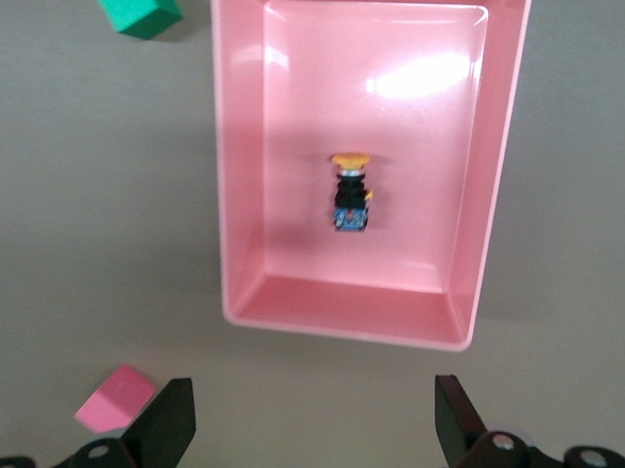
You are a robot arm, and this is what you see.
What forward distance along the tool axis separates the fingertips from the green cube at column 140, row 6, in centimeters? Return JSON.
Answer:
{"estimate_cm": 24.3}
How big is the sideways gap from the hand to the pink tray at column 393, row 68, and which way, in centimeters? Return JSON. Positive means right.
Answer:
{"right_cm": 6.4}
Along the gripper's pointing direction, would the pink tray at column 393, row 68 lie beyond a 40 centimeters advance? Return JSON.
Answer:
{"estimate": false}
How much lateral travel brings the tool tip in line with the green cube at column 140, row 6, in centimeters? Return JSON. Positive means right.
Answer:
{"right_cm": -17.3}
